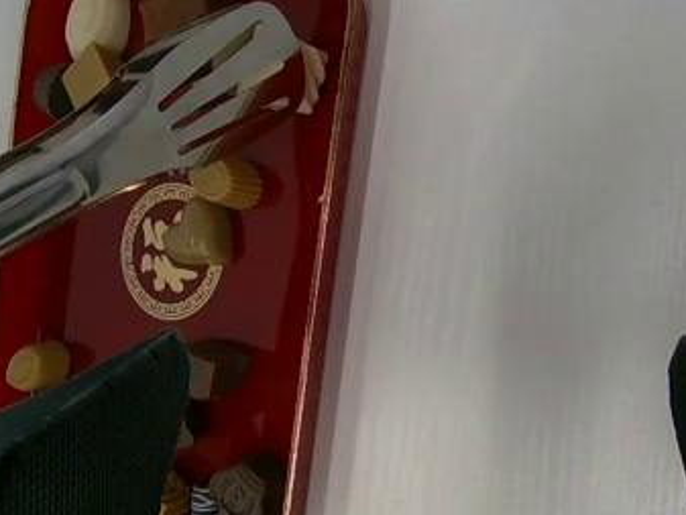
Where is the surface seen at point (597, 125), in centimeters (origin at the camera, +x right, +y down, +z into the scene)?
(7.8, -4.1, 23.8)

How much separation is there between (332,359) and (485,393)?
0.196 ft

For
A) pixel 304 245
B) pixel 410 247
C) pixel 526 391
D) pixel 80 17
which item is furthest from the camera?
pixel 80 17

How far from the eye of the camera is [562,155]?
244 mm

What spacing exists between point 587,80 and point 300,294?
0.126 m

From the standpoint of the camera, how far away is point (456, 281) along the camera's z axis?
0.263 metres

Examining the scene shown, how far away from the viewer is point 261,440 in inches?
11.92

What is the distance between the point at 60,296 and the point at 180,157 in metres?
0.140

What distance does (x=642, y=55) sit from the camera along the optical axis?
23.1 cm

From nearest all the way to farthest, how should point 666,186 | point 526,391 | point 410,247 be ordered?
point 666,186 → point 526,391 → point 410,247

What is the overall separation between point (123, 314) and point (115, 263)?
2.2 centimetres

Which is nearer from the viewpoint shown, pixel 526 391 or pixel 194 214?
pixel 526 391

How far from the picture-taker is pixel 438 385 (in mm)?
266

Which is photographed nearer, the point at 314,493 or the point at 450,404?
the point at 450,404

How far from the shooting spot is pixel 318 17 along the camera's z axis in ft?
0.960

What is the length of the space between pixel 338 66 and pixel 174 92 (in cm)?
6.8

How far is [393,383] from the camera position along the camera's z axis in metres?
0.276

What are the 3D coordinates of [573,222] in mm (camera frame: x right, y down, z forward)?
(72, -11, 242)

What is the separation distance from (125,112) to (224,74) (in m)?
0.034

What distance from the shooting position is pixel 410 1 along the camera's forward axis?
275 millimetres

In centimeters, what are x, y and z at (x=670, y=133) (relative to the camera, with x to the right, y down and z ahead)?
(9.7, -3.7, 22.6)

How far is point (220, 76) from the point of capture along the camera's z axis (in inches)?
9.96

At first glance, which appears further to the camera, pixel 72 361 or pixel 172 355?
pixel 72 361
